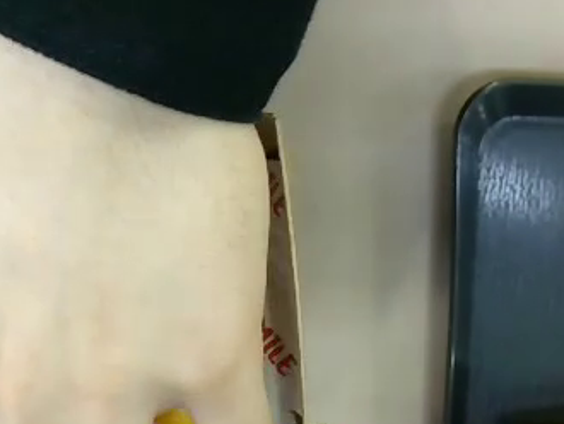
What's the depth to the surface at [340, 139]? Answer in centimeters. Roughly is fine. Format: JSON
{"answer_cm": 33}
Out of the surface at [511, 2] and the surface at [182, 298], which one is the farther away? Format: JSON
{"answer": "surface at [511, 2]"}
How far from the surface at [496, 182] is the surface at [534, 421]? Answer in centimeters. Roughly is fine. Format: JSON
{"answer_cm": 15}
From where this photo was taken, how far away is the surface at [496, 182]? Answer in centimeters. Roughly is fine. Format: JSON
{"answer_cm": 32}
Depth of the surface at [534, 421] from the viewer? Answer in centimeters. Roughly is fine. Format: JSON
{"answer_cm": 34}
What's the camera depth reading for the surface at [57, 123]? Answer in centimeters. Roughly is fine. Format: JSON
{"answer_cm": 13}
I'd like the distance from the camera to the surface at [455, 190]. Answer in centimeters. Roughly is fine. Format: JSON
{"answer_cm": 30}
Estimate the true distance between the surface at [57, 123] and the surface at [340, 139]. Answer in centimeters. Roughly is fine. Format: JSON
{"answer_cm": 21}
